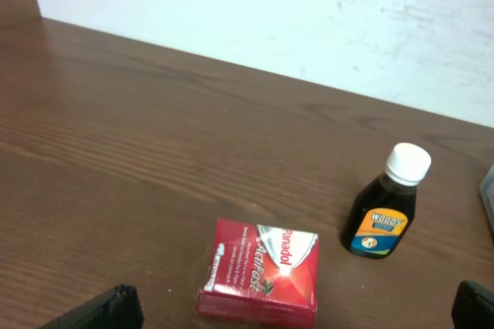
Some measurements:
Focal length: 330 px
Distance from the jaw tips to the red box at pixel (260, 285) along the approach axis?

about 10.7 cm

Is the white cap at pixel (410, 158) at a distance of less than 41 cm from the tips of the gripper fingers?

yes

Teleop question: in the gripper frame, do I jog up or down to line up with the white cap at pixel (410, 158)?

down

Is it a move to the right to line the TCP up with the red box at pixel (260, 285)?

no

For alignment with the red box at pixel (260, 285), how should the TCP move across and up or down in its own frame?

left by 2.0 cm; down by 9.5 cm

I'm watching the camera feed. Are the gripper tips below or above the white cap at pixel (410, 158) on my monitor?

below

